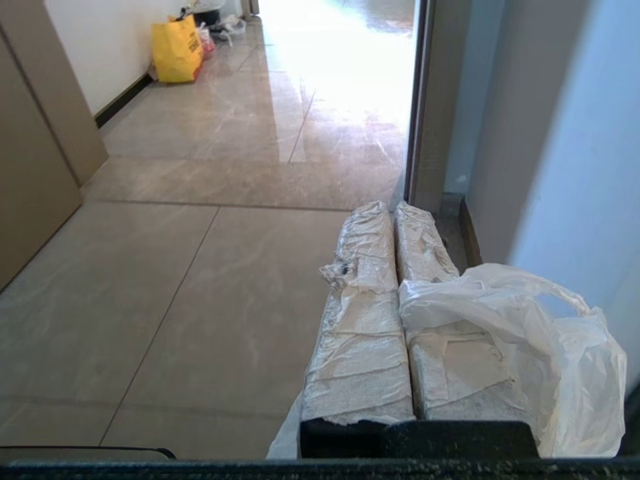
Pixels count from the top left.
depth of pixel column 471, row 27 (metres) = 0.90
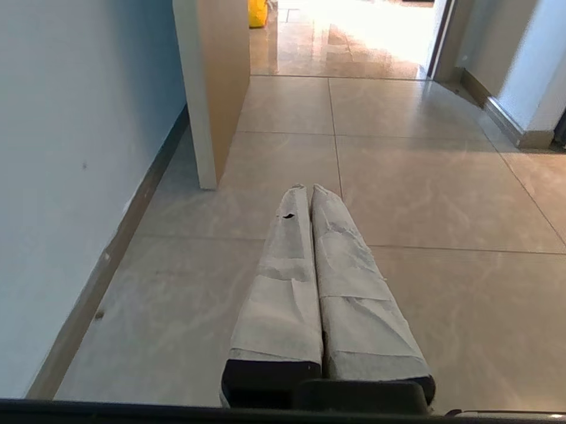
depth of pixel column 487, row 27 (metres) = 1.82
